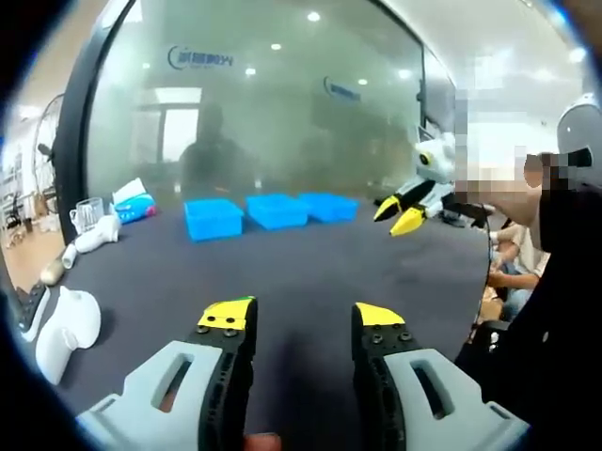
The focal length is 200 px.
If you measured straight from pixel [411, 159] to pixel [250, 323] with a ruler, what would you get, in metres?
Estimated: 1.461 metres.
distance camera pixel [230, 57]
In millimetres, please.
Estimated at 486 millimetres.
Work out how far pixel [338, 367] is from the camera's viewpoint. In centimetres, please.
Estimated at 13.4 centimetres.
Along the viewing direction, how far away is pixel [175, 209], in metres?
Maybe 0.549 metres.
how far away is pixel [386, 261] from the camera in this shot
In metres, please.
Its depth is about 0.335 metres.
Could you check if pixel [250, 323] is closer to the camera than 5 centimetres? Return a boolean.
False
